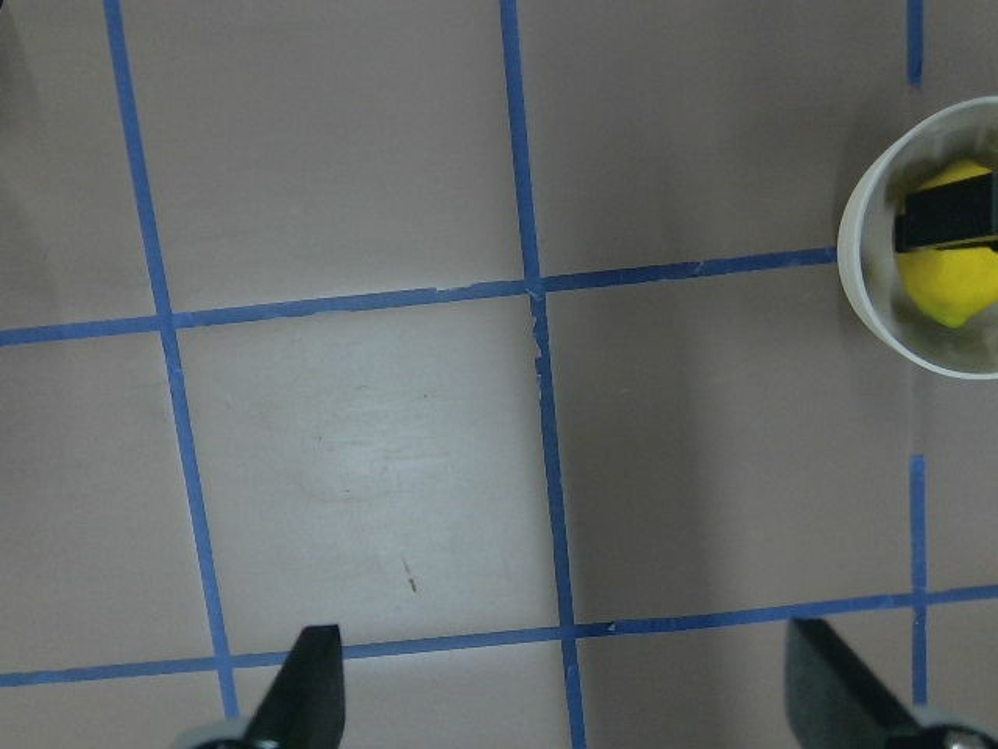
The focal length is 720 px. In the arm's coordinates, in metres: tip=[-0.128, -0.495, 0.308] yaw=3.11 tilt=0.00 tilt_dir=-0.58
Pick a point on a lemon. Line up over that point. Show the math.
Lemon: at (951, 284)
Going straight down, the gripper lands at: (527, 411)
Gap right in the image ≈ 0.248 m
Gap up in the image ≈ 0.076 m
Image right, in the arm's axes = (cos(yaw), sin(yaw)) = (cos(3.11), sin(3.11)) = (-1.000, 0.032)
Image up, in the arm's axes = (-sin(yaw), cos(yaw)) = (-0.032, -1.000)
Move = gap right × image right + gap up × image up = 0.248 × (-1.000, 0.032) + 0.076 × (-0.032, -1.000) = (-0.250, -0.068) m
Target = tip + move = (-0.128, -0.495) + (-0.250, -0.068) = (-0.378, -0.563) m
Length of the move = √((-0.250)² + (-0.068)²) = 0.259 m
Lined up before the move (within 0.02 m)? 0.259 ≥ 0.02, so no
